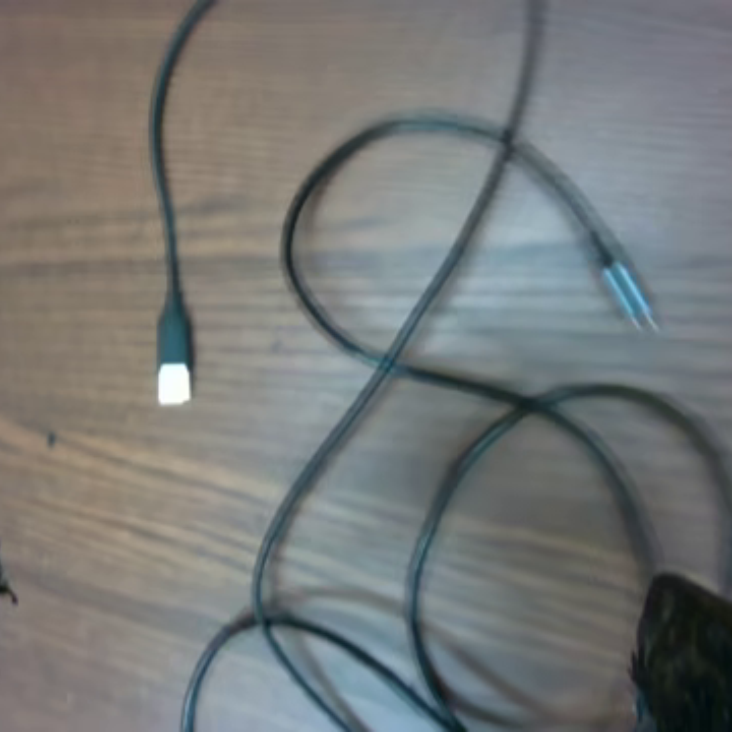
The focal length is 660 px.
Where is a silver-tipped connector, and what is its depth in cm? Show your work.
Location: (623, 285)
Opposite edges: (608, 265), (652, 331)
Size in pixels = √((652 - 608)² + (331 - 265)²) = 79 px
Physical size ≈ 3.1 cm
Distance = focal length · physical size / size in pixels = 660 · 3.1 / 79 = 25.9 cm
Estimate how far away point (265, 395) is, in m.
0.298
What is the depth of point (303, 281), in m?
0.292
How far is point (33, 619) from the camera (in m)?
0.331
